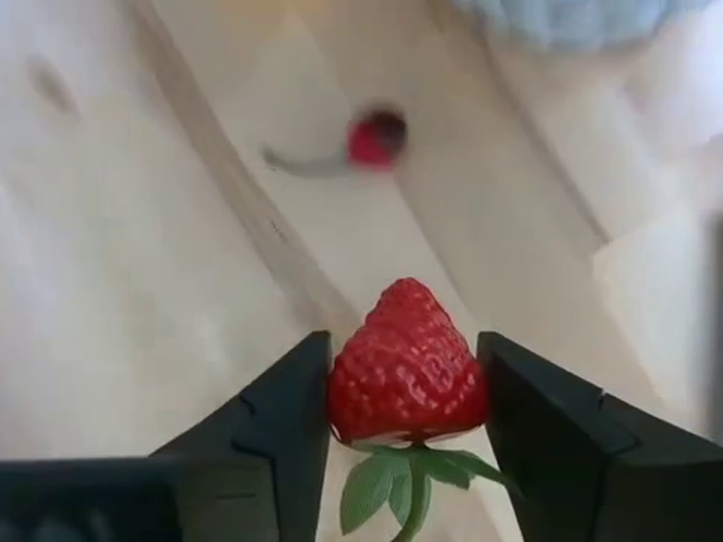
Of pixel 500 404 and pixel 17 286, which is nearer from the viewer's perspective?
pixel 500 404

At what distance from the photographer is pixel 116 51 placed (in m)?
0.186

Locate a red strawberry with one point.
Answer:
(405, 369)

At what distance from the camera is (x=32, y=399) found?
7.10 inches

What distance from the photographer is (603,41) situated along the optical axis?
16.7 cm

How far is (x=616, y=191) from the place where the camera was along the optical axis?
17.8 centimetres

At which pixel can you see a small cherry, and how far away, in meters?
[375,139], 0.167 meters

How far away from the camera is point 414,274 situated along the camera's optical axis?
17.8 cm

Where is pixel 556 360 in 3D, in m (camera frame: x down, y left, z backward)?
(0.032, -0.070, -0.175)

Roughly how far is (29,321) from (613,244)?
21.6 centimetres

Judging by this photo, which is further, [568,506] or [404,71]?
[404,71]

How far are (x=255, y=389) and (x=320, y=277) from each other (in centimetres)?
10.4

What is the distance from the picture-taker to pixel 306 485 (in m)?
0.076

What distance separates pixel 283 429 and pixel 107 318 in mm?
143

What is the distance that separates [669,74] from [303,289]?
6.21 inches

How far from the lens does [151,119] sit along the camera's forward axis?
0.184 meters

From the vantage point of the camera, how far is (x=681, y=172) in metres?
0.177

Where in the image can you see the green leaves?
(395, 475)

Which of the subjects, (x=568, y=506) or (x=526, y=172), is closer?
(x=568, y=506)

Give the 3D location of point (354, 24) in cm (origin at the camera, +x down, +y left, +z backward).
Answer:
(-9.3, 0.2, -18.4)
